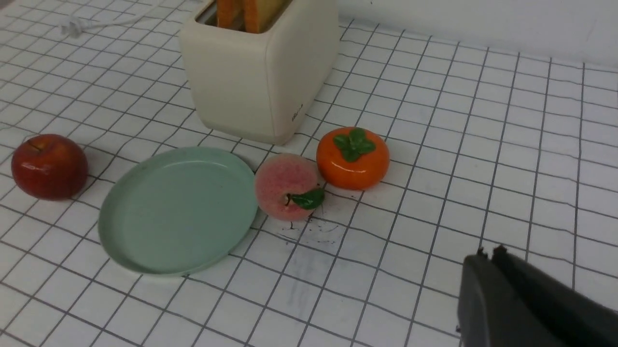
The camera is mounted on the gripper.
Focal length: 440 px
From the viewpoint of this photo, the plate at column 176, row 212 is 51.2 centimeters away.
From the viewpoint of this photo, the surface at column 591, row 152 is 56.8 centimeters away.
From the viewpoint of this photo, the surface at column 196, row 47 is 48.6 centimeters away.
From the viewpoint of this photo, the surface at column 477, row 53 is 71.5 centimeters away.
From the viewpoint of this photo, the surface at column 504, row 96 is 64.6 centimeters away.
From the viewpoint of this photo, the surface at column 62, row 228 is 51.2 centimeters away.
